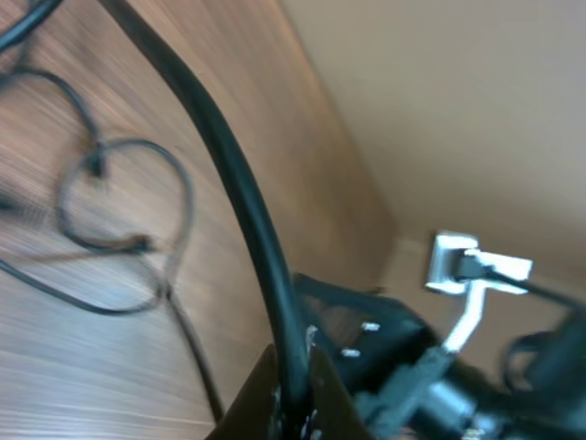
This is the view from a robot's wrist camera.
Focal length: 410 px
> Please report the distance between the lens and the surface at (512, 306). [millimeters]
861 millimeters
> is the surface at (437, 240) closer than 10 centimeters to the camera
No
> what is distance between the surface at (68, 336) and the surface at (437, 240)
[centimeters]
34 centimeters
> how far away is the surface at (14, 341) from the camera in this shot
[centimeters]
34 centimeters
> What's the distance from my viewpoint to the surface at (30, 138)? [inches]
13 inches
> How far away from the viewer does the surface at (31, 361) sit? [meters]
0.36 meters
